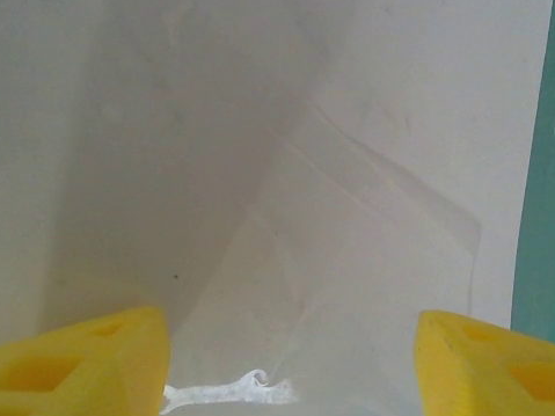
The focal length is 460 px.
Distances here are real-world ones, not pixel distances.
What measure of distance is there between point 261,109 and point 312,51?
0.018 metres

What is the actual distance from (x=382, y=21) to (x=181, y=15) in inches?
2.08

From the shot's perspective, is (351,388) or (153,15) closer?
(153,15)

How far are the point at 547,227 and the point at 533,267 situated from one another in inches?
0.63

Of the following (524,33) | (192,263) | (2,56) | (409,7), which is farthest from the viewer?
(524,33)

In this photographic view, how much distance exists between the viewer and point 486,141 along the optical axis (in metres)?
0.145

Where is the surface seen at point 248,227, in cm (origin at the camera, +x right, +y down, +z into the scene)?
(-0.6, 0.4, 9.8)

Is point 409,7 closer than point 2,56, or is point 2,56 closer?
point 2,56

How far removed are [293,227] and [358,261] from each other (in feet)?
0.076

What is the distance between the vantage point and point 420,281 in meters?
0.131

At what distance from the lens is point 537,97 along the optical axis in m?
0.157

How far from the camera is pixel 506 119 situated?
14.9 cm

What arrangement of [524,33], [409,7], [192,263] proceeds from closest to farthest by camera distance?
1. [192,263]
2. [409,7]
3. [524,33]

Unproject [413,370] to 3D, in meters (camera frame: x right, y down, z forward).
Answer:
(0.041, 0.049, 0.136)

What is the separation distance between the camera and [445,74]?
0.417 feet

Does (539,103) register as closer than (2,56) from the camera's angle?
No

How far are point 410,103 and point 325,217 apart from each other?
0.127ft

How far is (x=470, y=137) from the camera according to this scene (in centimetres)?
14.0

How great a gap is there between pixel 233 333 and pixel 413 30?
8.8 cm

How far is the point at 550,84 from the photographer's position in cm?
16.0

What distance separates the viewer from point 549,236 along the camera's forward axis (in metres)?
0.171

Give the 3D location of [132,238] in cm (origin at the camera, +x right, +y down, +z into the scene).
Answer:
(-2.7, 0.6, 8.5)

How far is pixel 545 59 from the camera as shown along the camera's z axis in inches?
6.10
